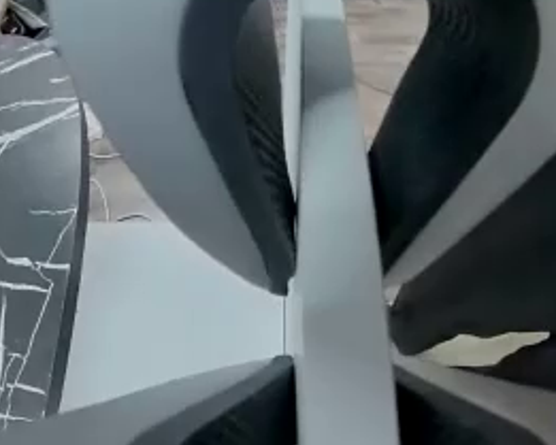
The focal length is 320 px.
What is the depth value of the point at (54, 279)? 21.0 cm
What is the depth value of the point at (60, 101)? 29.0 cm
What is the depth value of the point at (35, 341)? 19.1 cm
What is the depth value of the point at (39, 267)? 21.4 cm
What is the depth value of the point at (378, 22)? 145.4 cm
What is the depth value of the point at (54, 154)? 26.0 cm
